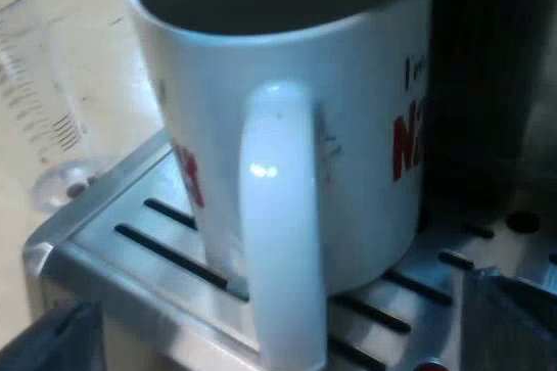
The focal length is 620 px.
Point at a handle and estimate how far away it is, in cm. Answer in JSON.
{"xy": [278, 202], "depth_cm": 13.0}
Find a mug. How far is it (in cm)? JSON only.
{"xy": [285, 54], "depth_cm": 14.0}
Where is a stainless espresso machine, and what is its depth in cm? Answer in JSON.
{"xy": [510, 202], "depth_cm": 22.6}
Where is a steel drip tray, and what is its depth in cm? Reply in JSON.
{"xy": [124, 246], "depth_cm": 23.1}
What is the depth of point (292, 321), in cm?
13.8
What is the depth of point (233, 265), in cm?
20.4
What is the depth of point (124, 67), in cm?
43.8
